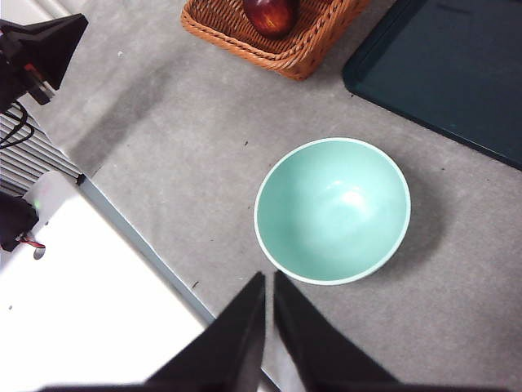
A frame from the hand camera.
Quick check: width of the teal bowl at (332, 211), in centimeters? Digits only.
12.1
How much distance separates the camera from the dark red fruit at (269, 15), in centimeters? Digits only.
39.7
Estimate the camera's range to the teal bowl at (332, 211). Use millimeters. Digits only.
336
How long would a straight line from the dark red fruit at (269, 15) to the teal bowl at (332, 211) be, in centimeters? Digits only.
22.5
